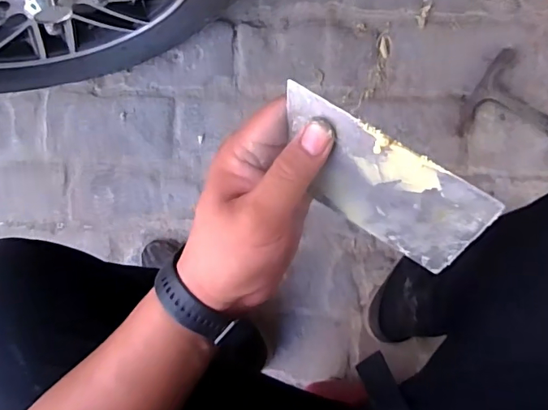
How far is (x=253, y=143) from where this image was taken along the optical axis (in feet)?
0.94

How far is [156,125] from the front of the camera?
84.7 cm

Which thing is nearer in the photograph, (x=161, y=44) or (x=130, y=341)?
(x=130, y=341)

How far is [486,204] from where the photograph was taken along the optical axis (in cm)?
24.4

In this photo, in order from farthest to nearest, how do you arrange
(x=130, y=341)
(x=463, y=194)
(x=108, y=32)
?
(x=108, y=32) > (x=130, y=341) > (x=463, y=194)

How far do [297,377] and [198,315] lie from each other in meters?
0.59

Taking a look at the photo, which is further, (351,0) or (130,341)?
(351,0)

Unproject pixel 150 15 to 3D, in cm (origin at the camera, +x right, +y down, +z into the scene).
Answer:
(-17.9, -27.6, 70.6)

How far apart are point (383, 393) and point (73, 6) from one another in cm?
56.3

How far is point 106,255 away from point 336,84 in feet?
1.65

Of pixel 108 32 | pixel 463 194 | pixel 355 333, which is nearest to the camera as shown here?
pixel 463 194

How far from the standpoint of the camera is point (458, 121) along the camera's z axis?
76.7 cm

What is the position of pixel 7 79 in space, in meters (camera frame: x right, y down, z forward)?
(-0.395, -0.186, 0.726)

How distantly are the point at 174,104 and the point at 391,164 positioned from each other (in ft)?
2.11

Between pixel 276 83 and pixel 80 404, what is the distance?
0.61m

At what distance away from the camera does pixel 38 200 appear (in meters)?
0.88

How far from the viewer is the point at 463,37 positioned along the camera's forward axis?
0.78 meters

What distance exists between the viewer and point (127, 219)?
0.87m

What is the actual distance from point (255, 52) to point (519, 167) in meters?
0.48

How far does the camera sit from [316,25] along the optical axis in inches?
31.53

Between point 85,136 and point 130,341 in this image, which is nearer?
point 130,341

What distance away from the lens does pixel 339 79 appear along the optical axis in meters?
0.79

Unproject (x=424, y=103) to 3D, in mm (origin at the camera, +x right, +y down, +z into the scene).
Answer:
(244, -165, 770)
